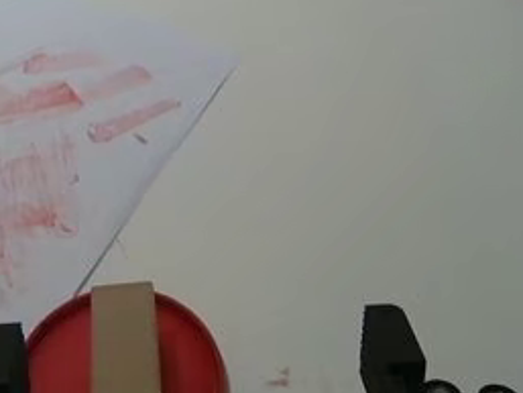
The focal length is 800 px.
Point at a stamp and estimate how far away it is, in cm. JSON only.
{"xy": [123, 381], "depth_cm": 20.2}
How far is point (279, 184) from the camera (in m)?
0.301
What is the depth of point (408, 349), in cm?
16.0
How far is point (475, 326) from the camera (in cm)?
26.0
